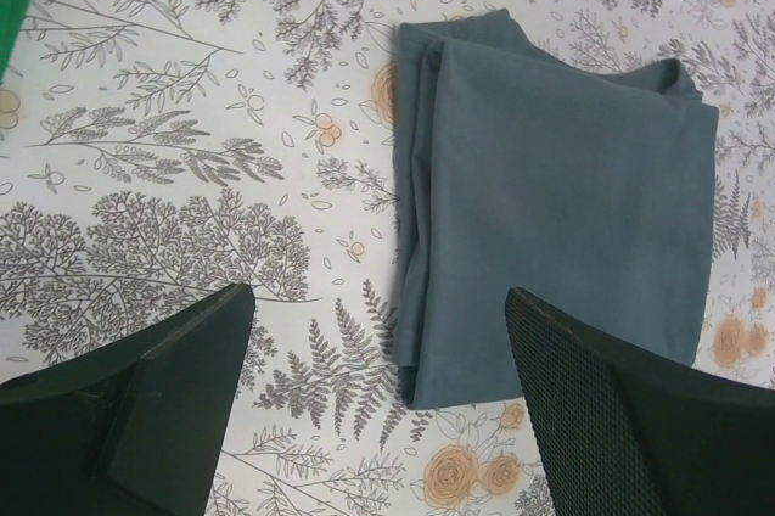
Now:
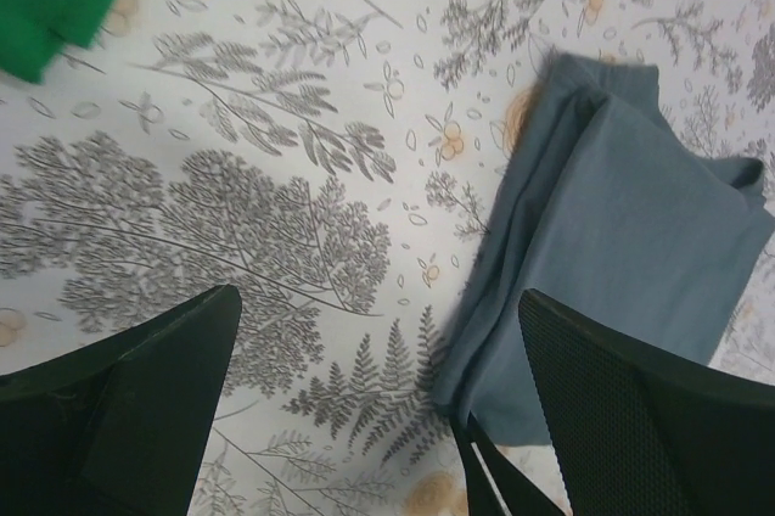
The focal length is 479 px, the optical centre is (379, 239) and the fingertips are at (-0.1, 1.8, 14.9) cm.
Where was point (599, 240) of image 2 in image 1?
[504, 170]
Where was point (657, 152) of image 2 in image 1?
[530, 76]
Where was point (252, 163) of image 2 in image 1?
[151, 195]
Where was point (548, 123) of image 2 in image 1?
[411, 86]
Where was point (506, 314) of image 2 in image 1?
[431, 263]
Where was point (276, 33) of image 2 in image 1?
[136, 90]
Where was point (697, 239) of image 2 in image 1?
[623, 145]
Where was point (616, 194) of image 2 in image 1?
[502, 124]
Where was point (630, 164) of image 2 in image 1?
[502, 94]
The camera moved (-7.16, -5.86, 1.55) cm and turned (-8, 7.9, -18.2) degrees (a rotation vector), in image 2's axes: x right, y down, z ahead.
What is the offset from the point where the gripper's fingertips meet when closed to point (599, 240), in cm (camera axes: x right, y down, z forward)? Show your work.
In image 1: (504, 170)
Lens distortion: small
With the camera's turn undone = (504, 170) rotated by (8, -7.9, 18.2) degrees = (464, 137)
Shift in x = 464 - 599 = -135 px
Pixels from centre = 464 - 379 = 85 px
Depth = (focal length * move right - pixels from centre * move ahead) / shift = (479 * (-7.16) - 85 * 1.55) / (-135) = (-3429.64 - 131.75) / (-135) = -3561.39 / (-135) = 26.4 cm
Right of the camera = (x - centre x) * depth / focal length = (599 - 379) * 26.4 / 479 = 12.1 cm
Down from the camera = (y - centre y) * depth / focal length = (240 - 239) * 26.4 / 479 = 0.1 cm
Offset = (right, down, depth) - fingertips = (12.1, 0.1, 26.4) - (-0.1, 1.8, 14.9) = (12.2, -1.7, 11.5) cm
Between the fingers? no
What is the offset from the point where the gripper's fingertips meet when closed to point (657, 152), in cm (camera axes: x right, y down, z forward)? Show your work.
In image 1: (530, 76)
Lens distortion: small
With the camera's turn undone = (530, 76) rotated by (8, -7.9, 18.2) degrees = (520, 54)
Shift in x = 520 - 657 = -137 px
Pixels from centre = 520 - 379 = 141 px
Depth = (focal length * move right - pixels from centre * move ahead) / shift = (479 * (-7.16) - 141 * 1.55) / (-137) = (-3429.64 - 218.55) / (-137) = -3648.19 / (-137) = 26.6 cm
Right of the camera ≈ 15.6 cm
Down from the camera ≈ -4.9 cm
Offset = (right, down, depth) - fingertips = (15.6, -4.9, 26.6) - (-0.1, 1.8, 14.9) = (15.7, -6.7, 11.7) cm
Between the fingers? no
